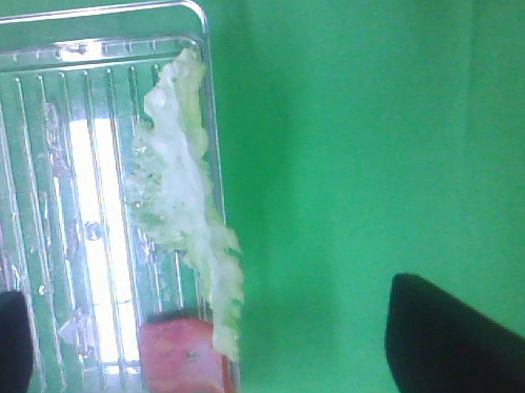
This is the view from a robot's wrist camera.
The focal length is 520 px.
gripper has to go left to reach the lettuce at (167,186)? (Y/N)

Y.

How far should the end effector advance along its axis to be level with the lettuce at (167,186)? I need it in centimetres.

Around 13.6 centimetres to go.

